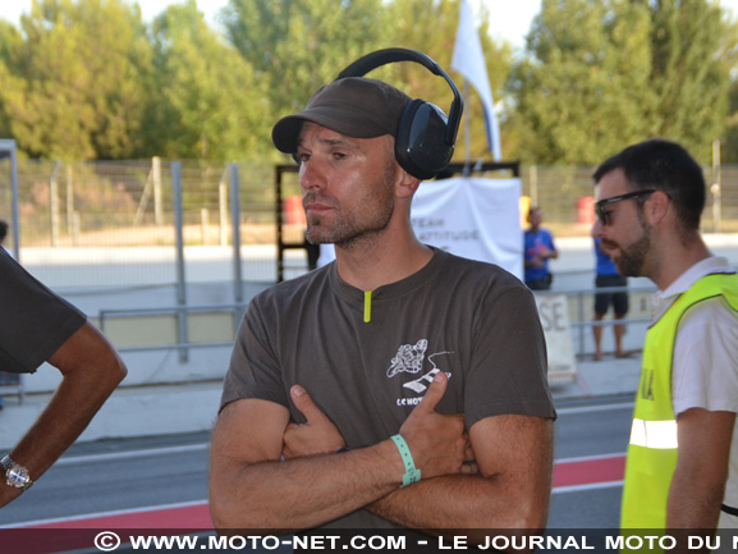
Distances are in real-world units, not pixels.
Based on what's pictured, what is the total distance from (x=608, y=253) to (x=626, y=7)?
49.3m

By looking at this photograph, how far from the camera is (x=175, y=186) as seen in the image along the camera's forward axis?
1172 centimetres

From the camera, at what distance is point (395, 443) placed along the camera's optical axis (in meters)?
2.22

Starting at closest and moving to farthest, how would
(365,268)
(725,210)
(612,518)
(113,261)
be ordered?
(365,268) < (612,518) < (113,261) < (725,210)

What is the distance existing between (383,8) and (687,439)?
151ft

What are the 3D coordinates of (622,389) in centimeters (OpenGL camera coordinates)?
(325, -145, -1215)

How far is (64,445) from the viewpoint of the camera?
2778 millimetres

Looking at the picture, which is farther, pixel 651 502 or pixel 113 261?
pixel 113 261

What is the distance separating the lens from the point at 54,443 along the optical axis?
9.03 ft

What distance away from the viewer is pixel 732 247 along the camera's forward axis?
734 inches

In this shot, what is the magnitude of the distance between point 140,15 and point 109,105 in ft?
27.6

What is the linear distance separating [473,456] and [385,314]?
416 mm

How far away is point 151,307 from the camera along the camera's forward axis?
11.3m

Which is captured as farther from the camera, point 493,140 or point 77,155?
point 77,155

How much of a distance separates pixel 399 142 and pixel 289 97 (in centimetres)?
4362

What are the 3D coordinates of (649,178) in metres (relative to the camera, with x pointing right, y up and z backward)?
(0.88, 0.31, -2.97)

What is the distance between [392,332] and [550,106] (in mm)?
46379

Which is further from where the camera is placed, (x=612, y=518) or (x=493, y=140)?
(x=493, y=140)

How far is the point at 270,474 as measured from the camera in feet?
7.50

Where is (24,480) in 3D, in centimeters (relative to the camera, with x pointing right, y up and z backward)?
(-98, -58, -271)

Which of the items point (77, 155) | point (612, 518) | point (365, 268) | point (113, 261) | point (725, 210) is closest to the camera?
point (365, 268)

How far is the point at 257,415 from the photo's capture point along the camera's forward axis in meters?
2.41

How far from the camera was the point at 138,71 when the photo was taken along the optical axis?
149ft
